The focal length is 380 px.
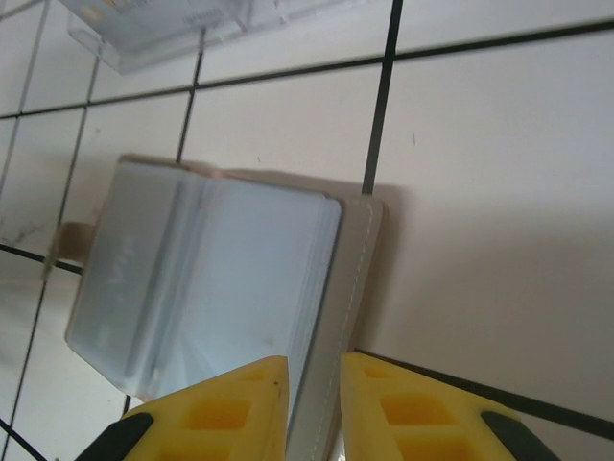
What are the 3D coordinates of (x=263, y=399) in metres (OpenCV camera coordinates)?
(-0.008, 0.030, 0.069)

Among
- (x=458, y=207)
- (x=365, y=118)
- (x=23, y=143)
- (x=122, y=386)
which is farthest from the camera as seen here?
(x=23, y=143)

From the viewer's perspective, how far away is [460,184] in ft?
0.363

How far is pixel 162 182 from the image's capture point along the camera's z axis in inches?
6.56

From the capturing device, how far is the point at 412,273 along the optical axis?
0.373ft

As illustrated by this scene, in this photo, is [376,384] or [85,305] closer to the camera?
[376,384]

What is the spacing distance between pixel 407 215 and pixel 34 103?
0.978 feet

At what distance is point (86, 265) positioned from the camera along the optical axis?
189 mm

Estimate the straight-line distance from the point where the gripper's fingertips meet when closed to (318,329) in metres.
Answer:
0.024

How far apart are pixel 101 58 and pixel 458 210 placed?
0.234 meters

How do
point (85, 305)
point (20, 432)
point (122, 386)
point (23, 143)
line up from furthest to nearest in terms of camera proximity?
point (23, 143) > point (20, 432) > point (85, 305) > point (122, 386)

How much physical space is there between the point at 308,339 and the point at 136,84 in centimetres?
17.6

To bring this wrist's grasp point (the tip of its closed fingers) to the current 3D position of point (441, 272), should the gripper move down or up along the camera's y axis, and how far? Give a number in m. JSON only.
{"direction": "up", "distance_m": 0.024}

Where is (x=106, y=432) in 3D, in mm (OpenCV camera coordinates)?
(-32, 32, 60)

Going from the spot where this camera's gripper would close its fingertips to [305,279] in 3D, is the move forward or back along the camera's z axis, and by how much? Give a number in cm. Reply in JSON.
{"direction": "forward", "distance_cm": 2.8}

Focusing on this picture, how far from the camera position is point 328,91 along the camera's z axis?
0.141 m

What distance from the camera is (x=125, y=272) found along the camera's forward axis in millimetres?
170

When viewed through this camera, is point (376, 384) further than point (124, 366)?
No

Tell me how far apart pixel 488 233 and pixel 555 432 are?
0.050 metres

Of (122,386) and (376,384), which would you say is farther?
(122,386)

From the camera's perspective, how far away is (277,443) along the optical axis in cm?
7.2

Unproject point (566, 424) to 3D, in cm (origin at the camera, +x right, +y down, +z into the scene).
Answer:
(6.2, 4.5, 8.9)

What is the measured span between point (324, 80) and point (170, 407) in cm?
12.1

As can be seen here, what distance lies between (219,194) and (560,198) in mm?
112

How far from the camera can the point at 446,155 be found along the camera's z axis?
114 millimetres

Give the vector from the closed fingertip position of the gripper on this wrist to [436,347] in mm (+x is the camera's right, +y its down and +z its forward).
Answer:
(35, -3, 13)

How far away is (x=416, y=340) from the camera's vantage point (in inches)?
4.32
